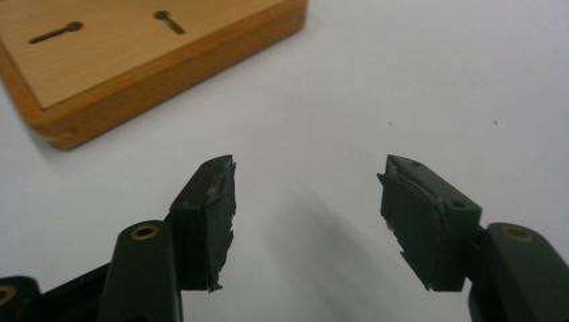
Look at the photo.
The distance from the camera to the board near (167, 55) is 15.4 cm.
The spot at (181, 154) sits 14.6 cm from the camera.
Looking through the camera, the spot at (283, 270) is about 11.9 cm away.
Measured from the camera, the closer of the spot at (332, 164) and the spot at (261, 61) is the spot at (332, 164).
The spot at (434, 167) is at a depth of 14.8 cm.
